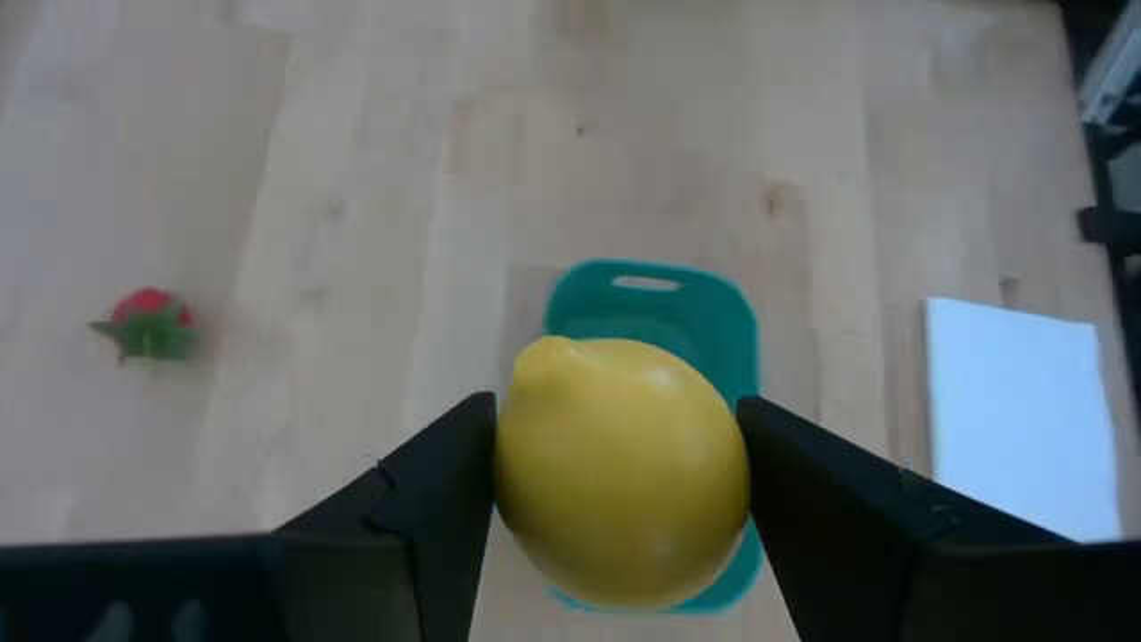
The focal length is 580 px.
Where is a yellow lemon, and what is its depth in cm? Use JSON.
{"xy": [619, 444], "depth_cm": 8.3}
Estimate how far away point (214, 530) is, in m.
0.270
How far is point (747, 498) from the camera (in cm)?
9.3
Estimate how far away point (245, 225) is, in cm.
30.9
